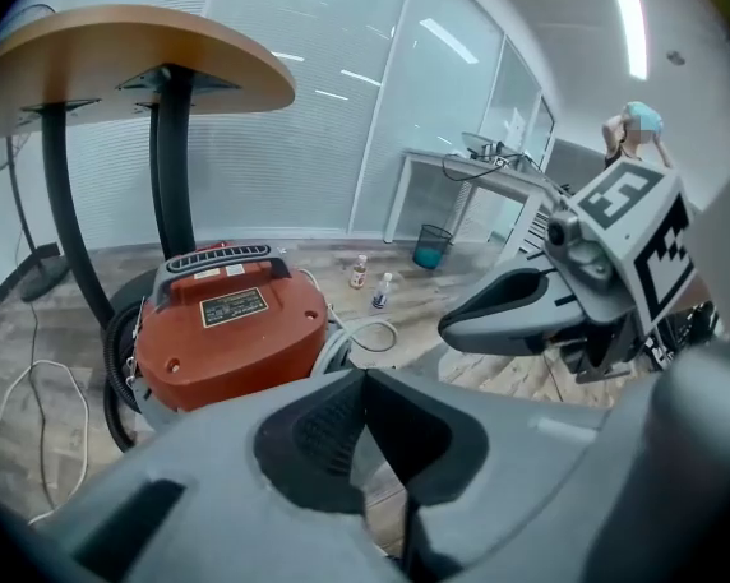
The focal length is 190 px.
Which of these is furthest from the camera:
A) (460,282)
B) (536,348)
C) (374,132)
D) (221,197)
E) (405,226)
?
(405,226)

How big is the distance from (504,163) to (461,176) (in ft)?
0.98

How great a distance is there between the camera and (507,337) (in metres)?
0.11

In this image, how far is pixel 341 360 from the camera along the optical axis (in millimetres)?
193

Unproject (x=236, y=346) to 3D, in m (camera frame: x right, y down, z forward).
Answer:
(-0.097, 0.043, 0.130)

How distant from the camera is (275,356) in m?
0.14

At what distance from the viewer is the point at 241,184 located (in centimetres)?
90.8

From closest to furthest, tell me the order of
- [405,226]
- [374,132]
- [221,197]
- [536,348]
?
[536,348] → [221,197] → [374,132] → [405,226]

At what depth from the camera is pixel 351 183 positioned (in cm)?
121.3

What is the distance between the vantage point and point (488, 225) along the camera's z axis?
231.9 centimetres

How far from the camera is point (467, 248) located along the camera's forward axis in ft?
6.93

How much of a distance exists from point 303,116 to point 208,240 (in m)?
0.95

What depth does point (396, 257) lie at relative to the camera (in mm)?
1413

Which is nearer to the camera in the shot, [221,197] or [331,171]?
[221,197]

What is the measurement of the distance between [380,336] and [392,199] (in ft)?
3.77

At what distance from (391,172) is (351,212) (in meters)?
0.43

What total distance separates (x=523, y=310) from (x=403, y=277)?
1091 mm

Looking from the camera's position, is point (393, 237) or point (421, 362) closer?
point (421, 362)

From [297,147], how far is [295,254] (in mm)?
648

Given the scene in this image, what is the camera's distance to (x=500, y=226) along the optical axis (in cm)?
276.5

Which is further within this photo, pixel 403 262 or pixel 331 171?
pixel 403 262

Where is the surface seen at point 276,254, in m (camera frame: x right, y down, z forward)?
(-0.095, -0.039, 0.193)

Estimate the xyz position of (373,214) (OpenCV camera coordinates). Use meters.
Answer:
(0.067, -0.610, 1.457)
